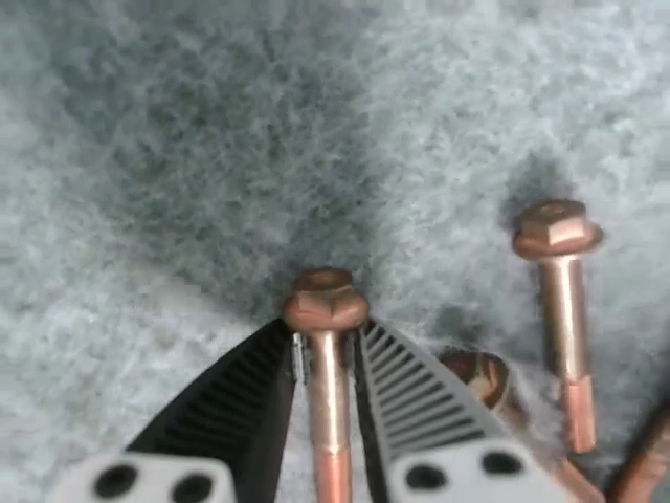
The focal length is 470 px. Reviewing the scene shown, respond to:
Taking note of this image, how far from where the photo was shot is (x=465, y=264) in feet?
0.43

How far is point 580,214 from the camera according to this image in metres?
0.12

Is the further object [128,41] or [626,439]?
[626,439]

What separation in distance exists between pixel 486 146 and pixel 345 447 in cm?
8.8

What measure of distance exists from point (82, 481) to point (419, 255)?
0.300ft

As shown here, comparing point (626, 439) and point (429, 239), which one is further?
point (626, 439)

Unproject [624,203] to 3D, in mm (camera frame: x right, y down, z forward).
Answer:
(82, -14, 134)

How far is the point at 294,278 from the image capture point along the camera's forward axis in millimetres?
127

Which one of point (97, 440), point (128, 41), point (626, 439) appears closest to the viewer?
point (128, 41)

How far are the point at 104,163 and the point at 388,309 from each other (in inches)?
3.23

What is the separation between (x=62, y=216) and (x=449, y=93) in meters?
0.10

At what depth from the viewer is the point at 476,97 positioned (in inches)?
4.82

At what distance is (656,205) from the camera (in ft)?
0.45

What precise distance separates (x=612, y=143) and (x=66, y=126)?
0.460ft

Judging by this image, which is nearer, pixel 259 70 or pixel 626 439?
pixel 259 70

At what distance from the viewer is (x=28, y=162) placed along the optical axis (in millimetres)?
112

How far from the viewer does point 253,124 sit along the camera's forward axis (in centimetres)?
11.7

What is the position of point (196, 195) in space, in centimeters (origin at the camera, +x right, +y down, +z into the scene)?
(-3.5, -1.4, 11.9)

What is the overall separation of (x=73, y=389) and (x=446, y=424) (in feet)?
0.32

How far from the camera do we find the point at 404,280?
0.13 m

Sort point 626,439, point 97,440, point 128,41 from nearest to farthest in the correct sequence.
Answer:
point 128,41
point 97,440
point 626,439

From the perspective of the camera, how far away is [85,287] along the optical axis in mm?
120

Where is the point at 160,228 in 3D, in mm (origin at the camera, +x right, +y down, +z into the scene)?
(-44, -6, 119)
